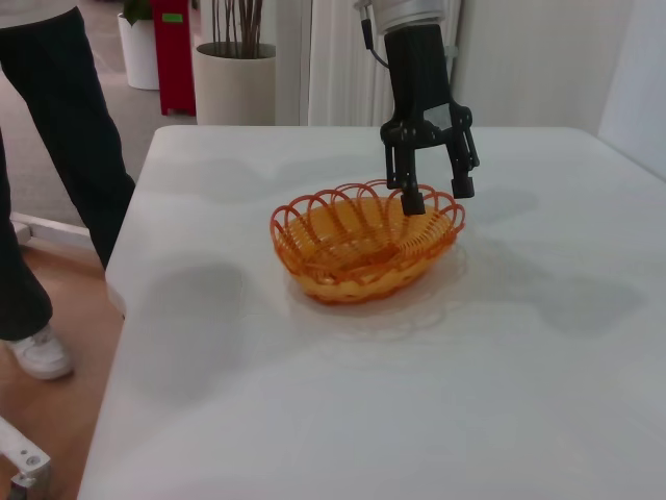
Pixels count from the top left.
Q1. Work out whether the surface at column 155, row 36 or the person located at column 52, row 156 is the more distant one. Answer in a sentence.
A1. That would be the surface at column 155, row 36.

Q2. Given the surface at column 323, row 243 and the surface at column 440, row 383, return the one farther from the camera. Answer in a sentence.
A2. The surface at column 323, row 243 is the more distant one.

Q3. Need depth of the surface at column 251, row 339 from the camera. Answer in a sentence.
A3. I'd say 430 millimeters.

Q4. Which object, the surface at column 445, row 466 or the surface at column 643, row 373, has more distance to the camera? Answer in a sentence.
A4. The surface at column 643, row 373 is further away.

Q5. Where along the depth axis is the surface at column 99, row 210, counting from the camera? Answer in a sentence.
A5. That's 1439 millimeters.

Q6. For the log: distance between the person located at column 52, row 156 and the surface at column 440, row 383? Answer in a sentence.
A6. I get 1201 millimeters.

